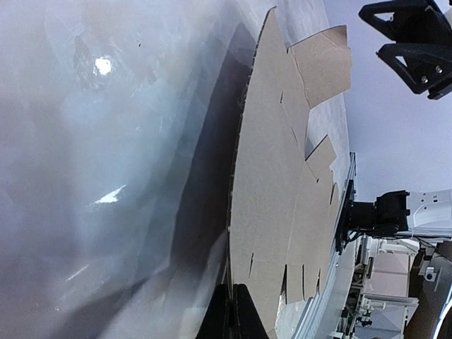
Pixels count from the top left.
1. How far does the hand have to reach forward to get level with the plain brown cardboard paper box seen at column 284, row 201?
Looks like 113 millimeters.
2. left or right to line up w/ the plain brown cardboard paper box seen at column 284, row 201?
The plain brown cardboard paper box seen at column 284, row 201? right.
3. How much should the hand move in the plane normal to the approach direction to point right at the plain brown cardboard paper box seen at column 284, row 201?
In the gripper's own frame, pointing the fingers straight at the plain brown cardboard paper box seen at column 284, row 201 calls for a shift of 49 millimeters to the right and 29 millimeters down.
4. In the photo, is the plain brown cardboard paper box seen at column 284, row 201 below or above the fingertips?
In the photo, the plain brown cardboard paper box seen at column 284, row 201 is above the fingertips.
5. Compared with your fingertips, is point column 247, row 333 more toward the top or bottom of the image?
Point column 247, row 333 is closer to the bottom edge than the fingertips.
